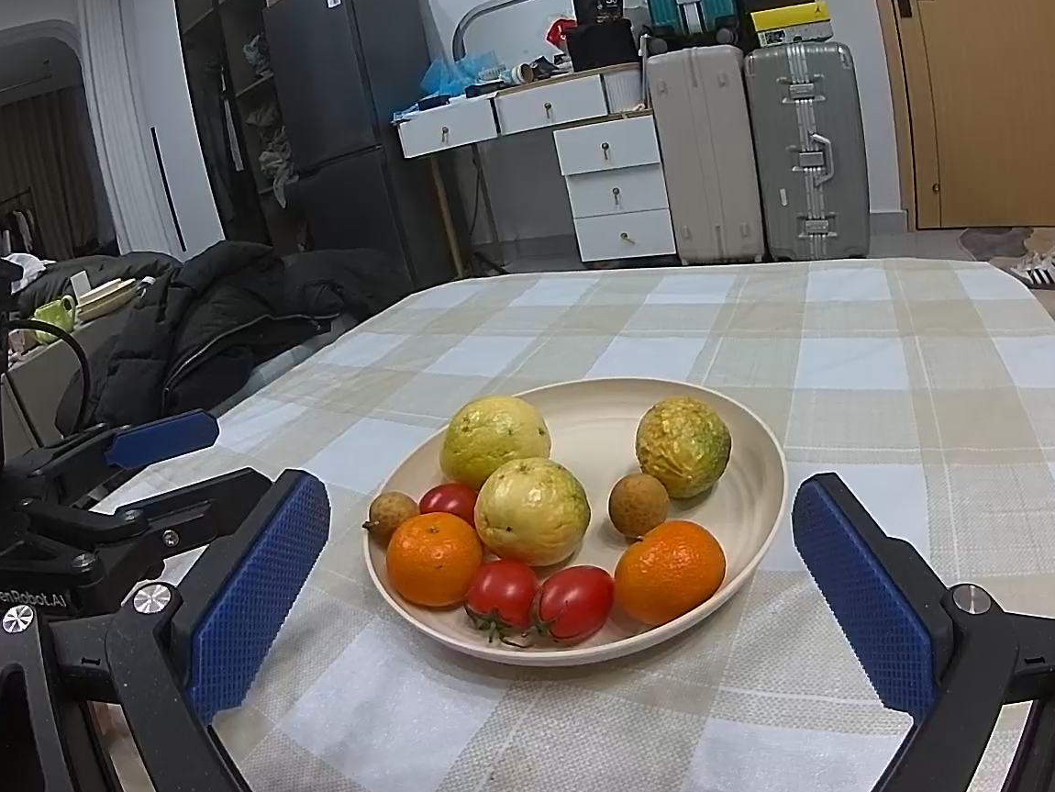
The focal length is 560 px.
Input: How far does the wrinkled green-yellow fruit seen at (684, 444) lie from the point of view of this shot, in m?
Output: It's about 0.243 meters away.
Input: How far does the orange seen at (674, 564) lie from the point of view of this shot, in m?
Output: It's about 0.185 meters away.
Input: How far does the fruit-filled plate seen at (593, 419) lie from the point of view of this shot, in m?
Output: It's about 0.344 meters away.
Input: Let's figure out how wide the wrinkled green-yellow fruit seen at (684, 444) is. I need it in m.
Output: It's about 0.045 meters across.
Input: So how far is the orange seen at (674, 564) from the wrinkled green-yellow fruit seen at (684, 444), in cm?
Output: Close to 6.8 centimeters.
